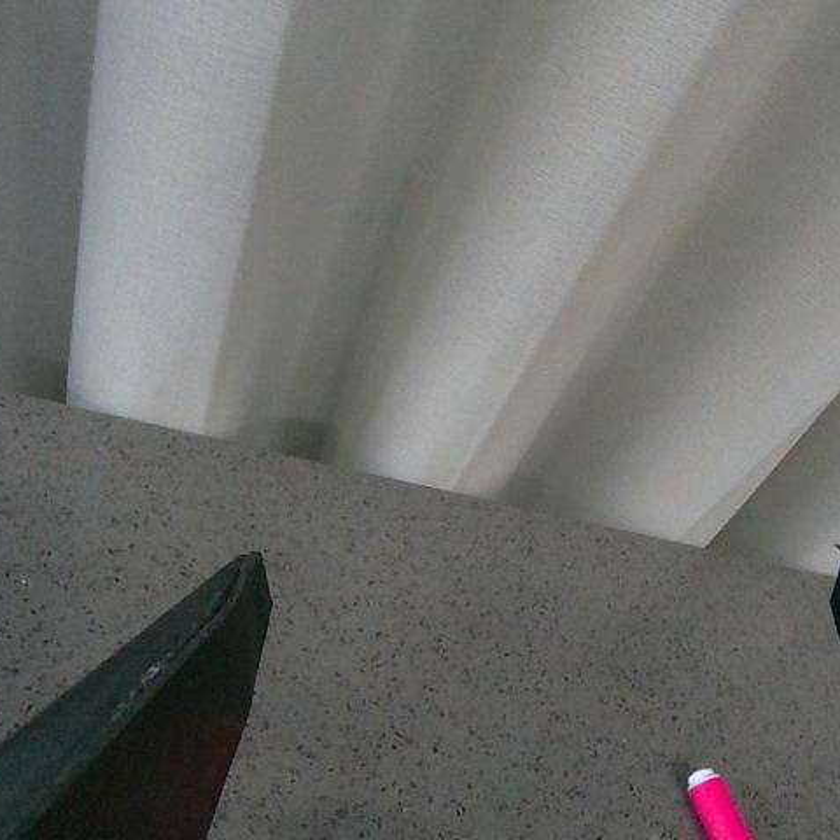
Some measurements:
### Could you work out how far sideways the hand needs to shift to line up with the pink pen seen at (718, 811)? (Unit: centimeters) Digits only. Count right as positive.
9.4

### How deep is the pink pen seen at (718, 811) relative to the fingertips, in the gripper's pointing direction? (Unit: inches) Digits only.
3.8

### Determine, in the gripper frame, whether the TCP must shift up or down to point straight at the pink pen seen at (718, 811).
down

